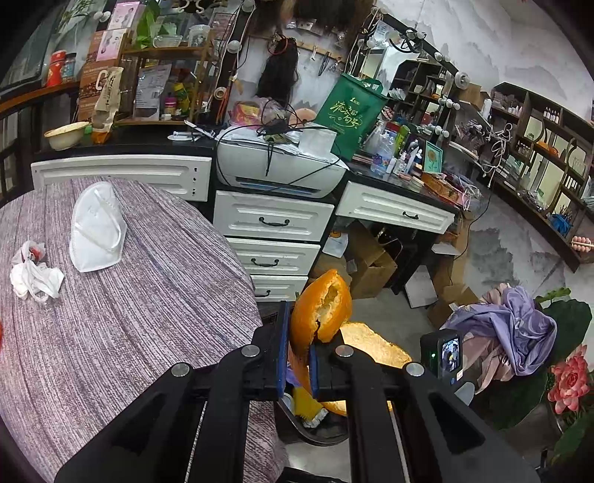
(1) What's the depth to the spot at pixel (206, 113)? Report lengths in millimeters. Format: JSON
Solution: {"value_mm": 766}
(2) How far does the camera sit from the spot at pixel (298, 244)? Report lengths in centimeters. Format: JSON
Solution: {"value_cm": 89.6}
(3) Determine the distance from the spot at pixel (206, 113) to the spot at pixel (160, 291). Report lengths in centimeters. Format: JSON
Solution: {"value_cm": 83.5}
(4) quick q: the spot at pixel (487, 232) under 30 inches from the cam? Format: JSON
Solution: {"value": false}
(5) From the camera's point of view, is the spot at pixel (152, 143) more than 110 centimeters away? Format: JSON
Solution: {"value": false}
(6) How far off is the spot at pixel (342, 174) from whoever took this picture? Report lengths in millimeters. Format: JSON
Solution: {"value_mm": 715}
